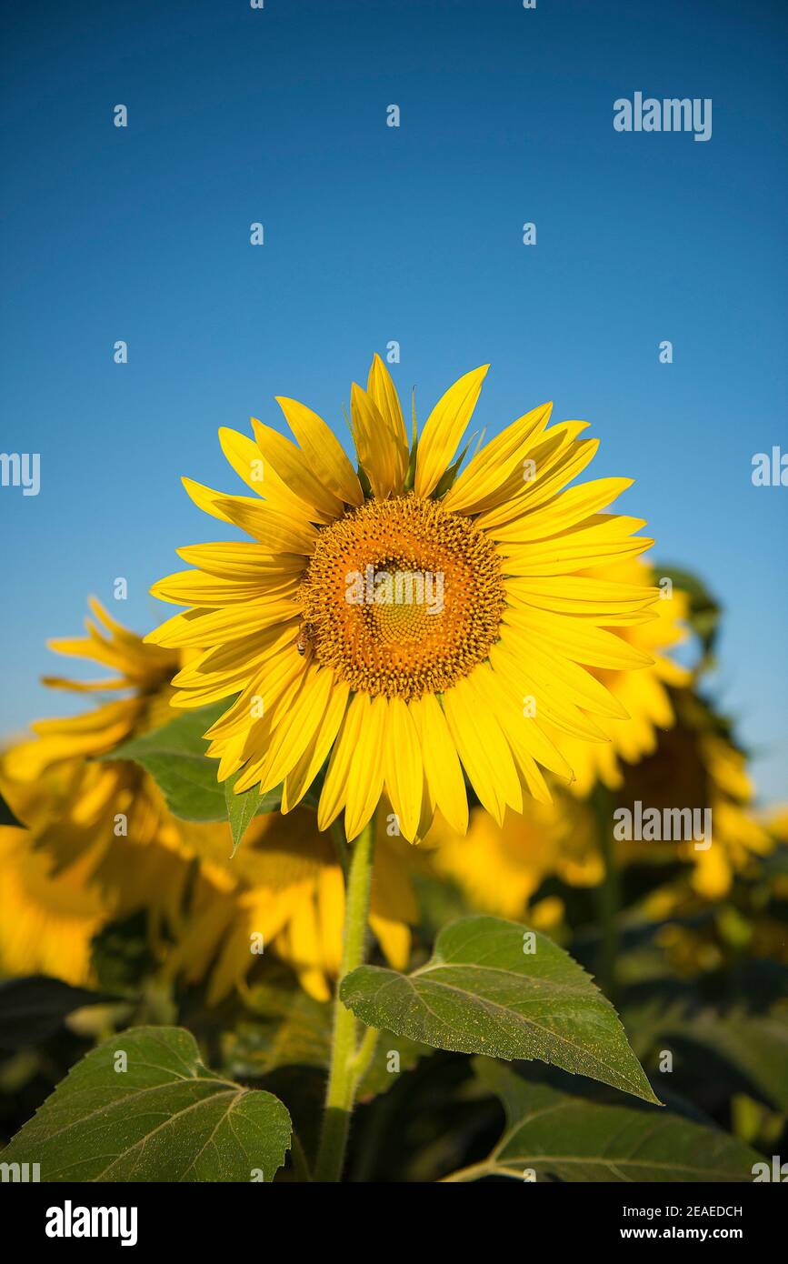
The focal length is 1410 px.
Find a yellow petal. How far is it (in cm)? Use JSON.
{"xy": [403, 767], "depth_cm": 58.5}
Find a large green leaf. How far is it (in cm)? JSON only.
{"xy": [596, 1137], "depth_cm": 65.3}
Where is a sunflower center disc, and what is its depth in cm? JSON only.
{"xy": [402, 596], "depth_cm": 60.8}
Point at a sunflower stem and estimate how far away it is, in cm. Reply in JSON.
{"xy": [345, 1017], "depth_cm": 58.5}
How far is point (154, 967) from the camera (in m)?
0.775
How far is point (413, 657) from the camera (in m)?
0.597
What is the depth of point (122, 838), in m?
0.755
